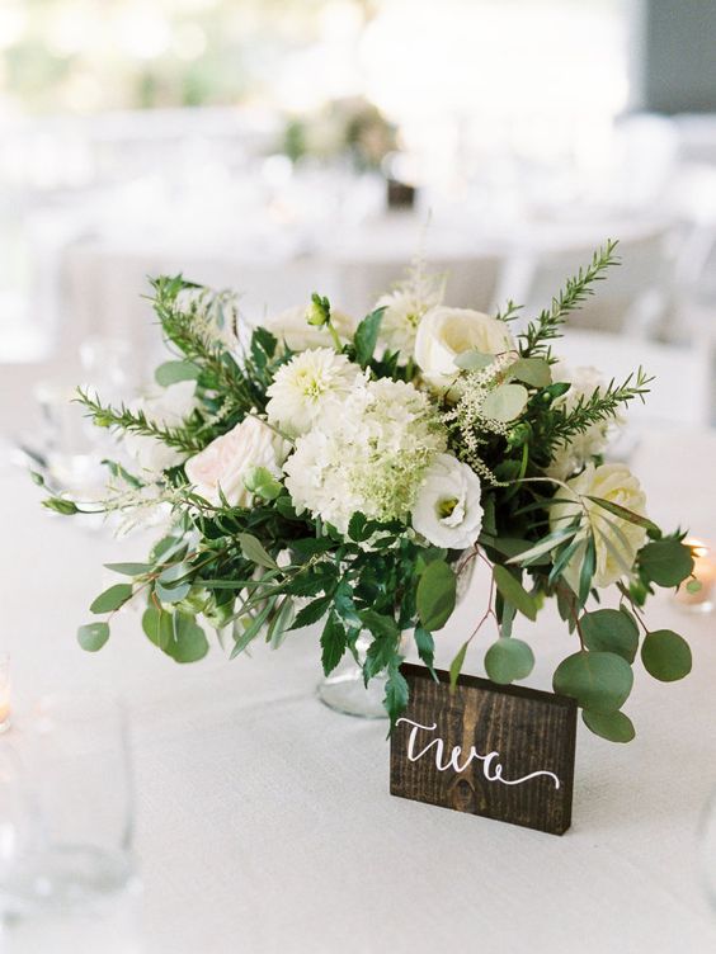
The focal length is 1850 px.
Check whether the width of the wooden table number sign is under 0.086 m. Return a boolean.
False
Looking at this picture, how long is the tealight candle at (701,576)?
0.06 m
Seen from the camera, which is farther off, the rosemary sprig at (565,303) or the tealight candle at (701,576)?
The tealight candle
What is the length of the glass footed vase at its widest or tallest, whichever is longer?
0.15 m
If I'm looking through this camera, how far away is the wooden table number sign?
1.23 m
